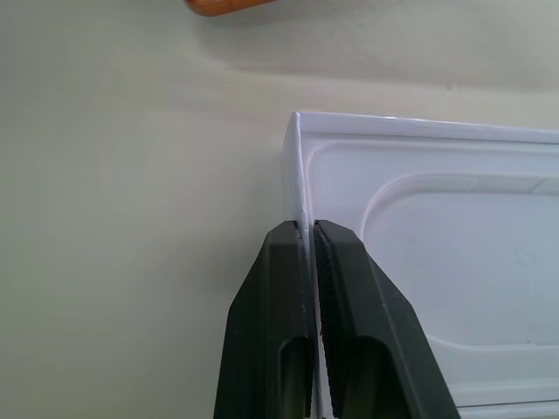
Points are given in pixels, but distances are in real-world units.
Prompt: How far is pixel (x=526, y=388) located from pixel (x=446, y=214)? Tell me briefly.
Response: I get 2.1 inches.

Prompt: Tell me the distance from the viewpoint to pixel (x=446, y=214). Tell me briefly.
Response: 4.5 inches, roughly.

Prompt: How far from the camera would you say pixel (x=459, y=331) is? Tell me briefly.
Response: It's roughly 3.8 inches from the lens.

